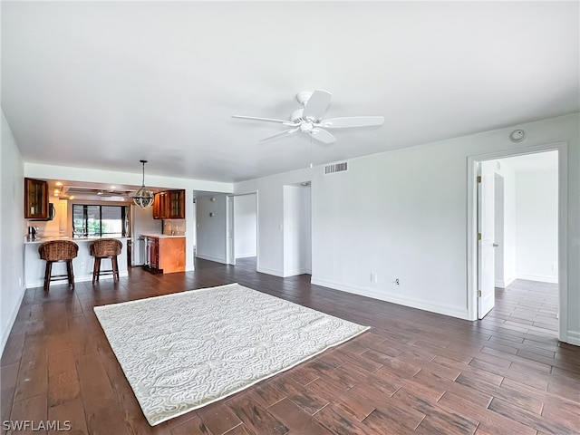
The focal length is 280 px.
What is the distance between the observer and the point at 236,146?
4.05 meters

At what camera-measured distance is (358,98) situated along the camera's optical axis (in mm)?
2479

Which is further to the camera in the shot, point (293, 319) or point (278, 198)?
point (278, 198)

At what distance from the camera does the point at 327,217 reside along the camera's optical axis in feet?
17.8

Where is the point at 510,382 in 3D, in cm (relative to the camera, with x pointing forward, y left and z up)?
(224, -174, -131)

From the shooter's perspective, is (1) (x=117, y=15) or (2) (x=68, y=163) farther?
(2) (x=68, y=163)

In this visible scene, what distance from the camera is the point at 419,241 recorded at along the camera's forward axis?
4.14 metres

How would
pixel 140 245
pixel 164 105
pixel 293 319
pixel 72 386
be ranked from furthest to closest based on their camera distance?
pixel 140 245 > pixel 293 319 > pixel 164 105 > pixel 72 386

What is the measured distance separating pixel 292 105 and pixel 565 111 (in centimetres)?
272

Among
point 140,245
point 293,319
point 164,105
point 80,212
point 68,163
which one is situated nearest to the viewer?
point 164,105

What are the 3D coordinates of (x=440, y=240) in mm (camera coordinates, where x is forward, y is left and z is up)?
(3918, -2085, -319)

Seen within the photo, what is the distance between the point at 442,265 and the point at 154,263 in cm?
671

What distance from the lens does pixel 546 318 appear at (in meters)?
3.69

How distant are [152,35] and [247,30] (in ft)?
1.84

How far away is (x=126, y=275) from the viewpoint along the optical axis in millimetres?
6574

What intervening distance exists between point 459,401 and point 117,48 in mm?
3287

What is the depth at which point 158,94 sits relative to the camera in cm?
242

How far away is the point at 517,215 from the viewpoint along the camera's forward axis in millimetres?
6191

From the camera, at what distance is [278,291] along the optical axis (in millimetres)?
5137

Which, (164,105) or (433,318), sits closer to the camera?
(164,105)

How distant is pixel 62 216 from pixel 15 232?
22.1 feet

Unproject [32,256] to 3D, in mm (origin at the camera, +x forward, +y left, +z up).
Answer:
(5398, 4909, -751)

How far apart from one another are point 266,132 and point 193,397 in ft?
9.01
